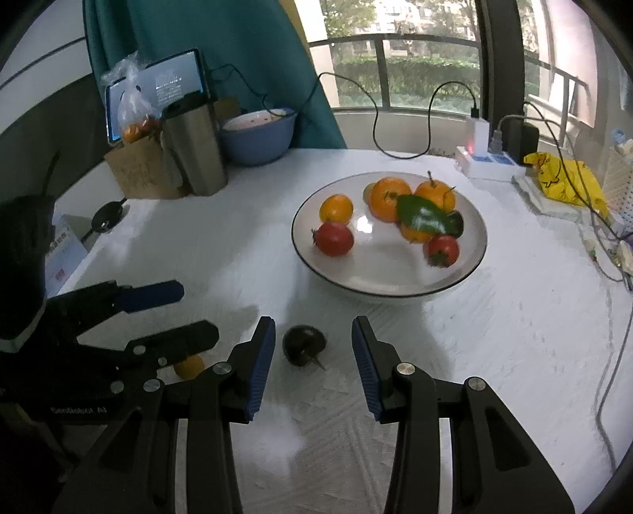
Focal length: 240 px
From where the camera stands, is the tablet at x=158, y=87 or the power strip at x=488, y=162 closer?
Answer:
power strip
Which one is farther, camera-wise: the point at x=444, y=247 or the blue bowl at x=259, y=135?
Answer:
blue bowl at x=259, y=135
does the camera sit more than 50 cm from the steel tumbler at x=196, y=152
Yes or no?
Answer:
no
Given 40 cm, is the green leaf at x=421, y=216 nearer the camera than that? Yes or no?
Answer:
yes
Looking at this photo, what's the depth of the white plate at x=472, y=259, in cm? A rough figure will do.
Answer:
16
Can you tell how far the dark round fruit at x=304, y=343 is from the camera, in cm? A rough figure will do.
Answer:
14
